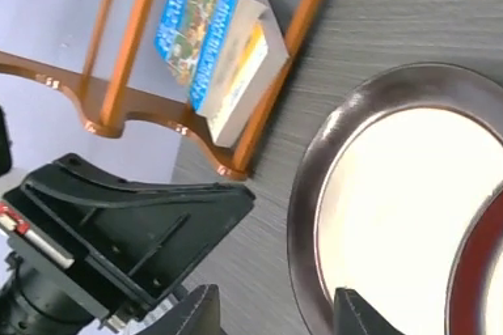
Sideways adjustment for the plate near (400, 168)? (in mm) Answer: right 91
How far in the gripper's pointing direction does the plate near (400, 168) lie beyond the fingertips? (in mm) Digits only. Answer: 210
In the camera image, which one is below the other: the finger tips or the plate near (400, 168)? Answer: the finger tips
